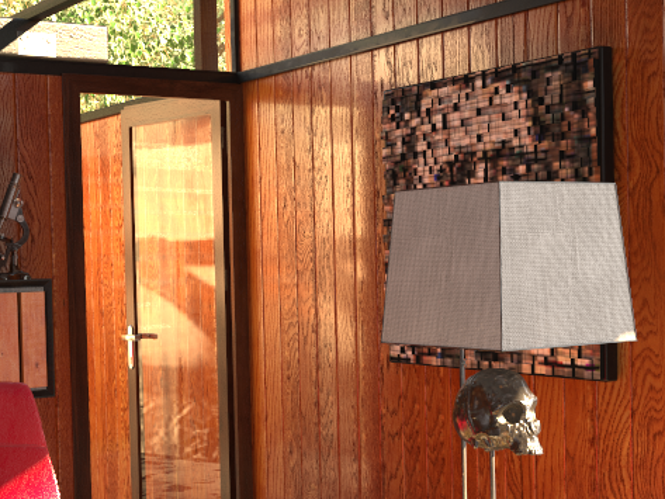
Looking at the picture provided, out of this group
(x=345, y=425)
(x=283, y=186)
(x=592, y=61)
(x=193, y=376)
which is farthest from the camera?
(x=193, y=376)

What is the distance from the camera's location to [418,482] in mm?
3991

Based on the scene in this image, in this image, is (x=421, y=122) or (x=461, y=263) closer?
(x=461, y=263)

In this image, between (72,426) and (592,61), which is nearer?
(592,61)

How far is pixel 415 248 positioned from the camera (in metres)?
2.21

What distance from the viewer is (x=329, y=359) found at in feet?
14.4

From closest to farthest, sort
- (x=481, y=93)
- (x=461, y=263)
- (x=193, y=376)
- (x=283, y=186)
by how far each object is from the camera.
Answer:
(x=461, y=263)
(x=481, y=93)
(x=283, y=186)
(x=193, y=376)

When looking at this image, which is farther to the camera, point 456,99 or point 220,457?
point 220,457

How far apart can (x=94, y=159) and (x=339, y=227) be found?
2022 mm

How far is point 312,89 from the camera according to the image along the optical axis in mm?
4440

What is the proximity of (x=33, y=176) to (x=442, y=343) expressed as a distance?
8.37 ft

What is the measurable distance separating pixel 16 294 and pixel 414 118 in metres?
1.38

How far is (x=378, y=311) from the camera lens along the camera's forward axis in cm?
415

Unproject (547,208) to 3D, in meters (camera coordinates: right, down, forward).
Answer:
(0.36, -0.07, 2.10)

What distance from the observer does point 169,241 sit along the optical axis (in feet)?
16.7

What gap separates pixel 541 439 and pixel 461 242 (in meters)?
1.58

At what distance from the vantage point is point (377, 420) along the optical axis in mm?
4161

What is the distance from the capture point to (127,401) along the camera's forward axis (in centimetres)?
570

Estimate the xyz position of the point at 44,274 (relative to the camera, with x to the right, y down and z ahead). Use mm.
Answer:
(-1015, 89, 4339)

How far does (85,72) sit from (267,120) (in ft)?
2.30

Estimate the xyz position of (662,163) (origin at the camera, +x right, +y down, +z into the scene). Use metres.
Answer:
(0.83, -0.21, 3.20)

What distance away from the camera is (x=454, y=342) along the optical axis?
211 centimetres

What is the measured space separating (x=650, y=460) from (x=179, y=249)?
238 centimetres
